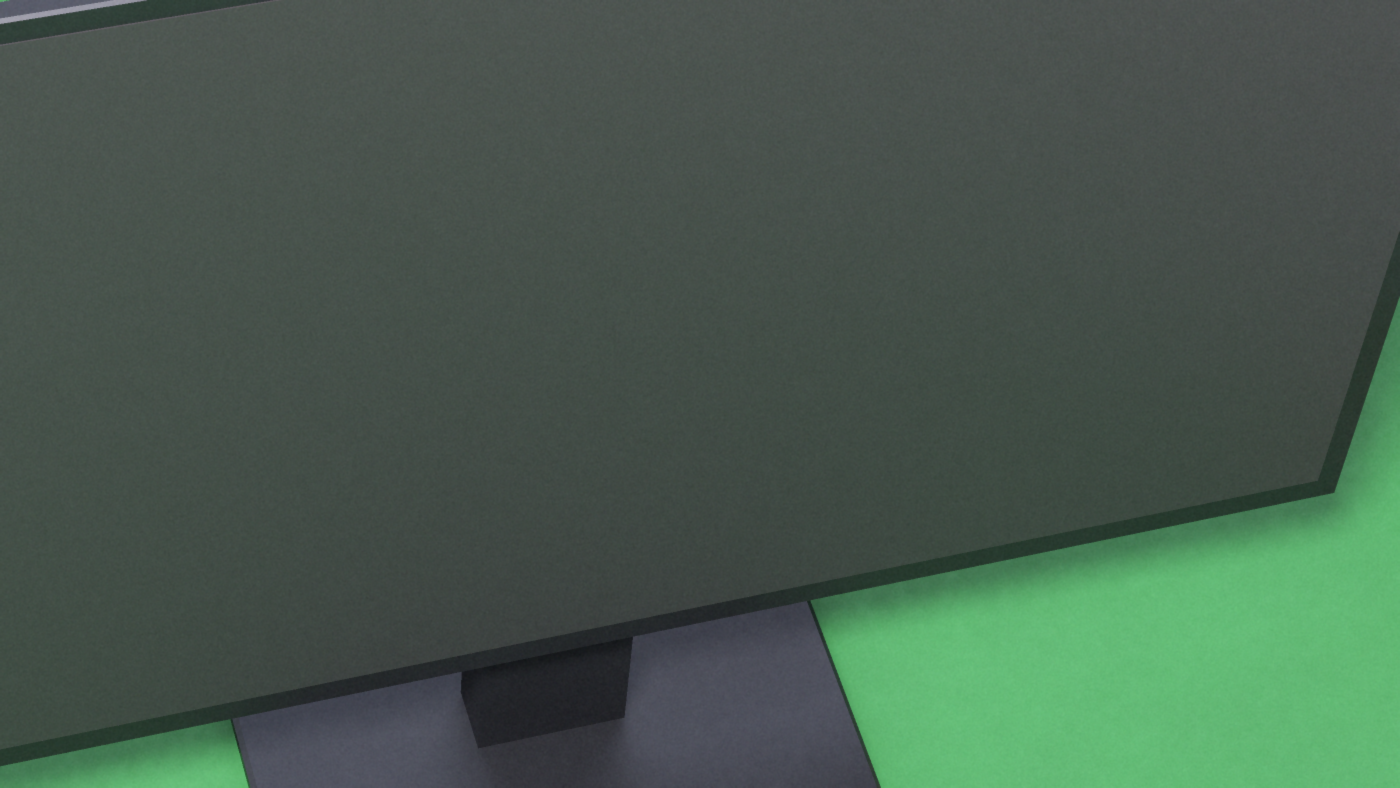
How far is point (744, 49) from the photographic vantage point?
116.0 centimetres

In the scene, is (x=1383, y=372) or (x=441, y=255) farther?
(x=1383, y=372)

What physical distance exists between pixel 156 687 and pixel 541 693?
0.155 meters

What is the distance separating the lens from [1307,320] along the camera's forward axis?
1.358 m

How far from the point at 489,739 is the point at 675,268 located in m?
0.269

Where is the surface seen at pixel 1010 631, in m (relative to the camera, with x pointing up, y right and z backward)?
(-0.089, 0.117, -1.498)

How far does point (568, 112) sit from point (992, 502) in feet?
0.968

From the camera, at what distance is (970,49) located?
119.0 cm

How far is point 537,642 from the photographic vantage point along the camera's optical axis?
137.6 centimetres

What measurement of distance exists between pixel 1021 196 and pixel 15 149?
0.328 metres

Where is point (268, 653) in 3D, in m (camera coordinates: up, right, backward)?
(-0.087, -0.144, -1.332)

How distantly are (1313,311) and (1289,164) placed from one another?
8.6 centimetres

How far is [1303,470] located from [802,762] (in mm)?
209

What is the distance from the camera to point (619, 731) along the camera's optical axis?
4.743 feet

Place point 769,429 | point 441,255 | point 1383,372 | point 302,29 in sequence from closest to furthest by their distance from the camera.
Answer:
1. point 302,29
2. point 441,255
3. point 769,429
4. point 1383,372

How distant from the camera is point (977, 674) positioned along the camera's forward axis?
1485 mm

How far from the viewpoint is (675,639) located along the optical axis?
147.2 centimetres

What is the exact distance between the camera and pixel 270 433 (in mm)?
1238

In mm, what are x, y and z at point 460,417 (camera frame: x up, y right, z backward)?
(-7, -76, -1260)

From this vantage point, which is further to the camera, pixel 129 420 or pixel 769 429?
pixel 769 429

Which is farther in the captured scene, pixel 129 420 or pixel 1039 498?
pixel 1039 498

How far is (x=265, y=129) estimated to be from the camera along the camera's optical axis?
112.7 centimetres

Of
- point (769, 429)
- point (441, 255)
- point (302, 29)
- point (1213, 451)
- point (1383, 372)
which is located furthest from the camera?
point (1383, 372)
